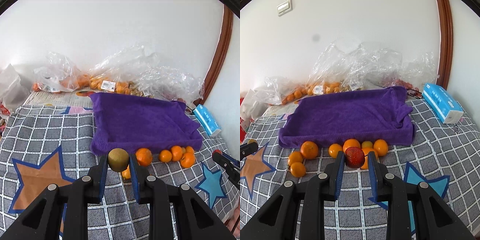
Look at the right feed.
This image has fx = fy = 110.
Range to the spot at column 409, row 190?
about 6.0cm
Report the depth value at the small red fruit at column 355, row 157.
about 10.8cm
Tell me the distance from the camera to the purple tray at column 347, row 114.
about 34.3cm
